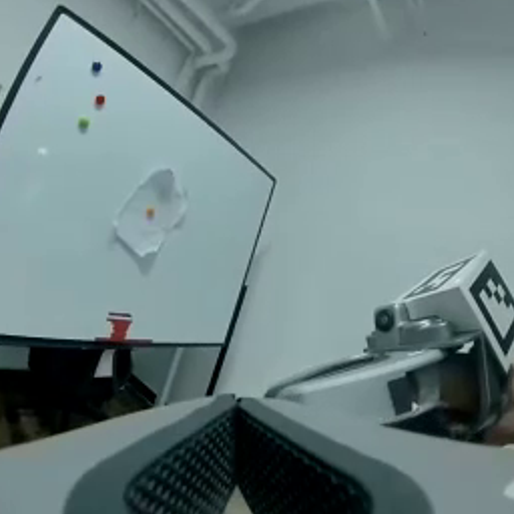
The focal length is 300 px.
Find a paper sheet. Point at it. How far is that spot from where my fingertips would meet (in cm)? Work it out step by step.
Where the fingertips would meet: pixel (257, 390), depth ~ 11.0 cm
Paper sheet: pixel (149, 209), depth ~ 98.6 cm
Ahead = object depth - fingertip depth = 98.6 - 11.0 = 87.6 cm
Right of the fingertips ~ -29.9 cm
Down from the fingertips ~ -19.5 cm
Total distance = sqrt(ahead**2 + right**2 + down**2) = sqrt(87.6**2 + (-29.9)**2 + (-19.5)**2) = 94.6 cm
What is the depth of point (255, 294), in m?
1.939
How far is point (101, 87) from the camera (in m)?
0.765
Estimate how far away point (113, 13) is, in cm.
178.1
